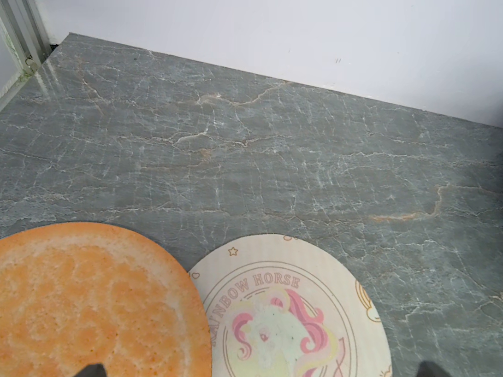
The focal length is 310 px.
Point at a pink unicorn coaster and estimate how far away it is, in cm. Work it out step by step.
Location: (302, 372)
Edge pixels: (212, 361), (390, 359)
Span in the image = √((390 − 212)² + (361 − 359)²) = 178 px
Physical span ≈ 13.8 cm
Distance from the camera = focal length × physical span / span in the image = 310 × 13.8 / 178 = 24.0 cm
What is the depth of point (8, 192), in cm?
27.8
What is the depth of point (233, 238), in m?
0.285
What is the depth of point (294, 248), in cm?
28.5
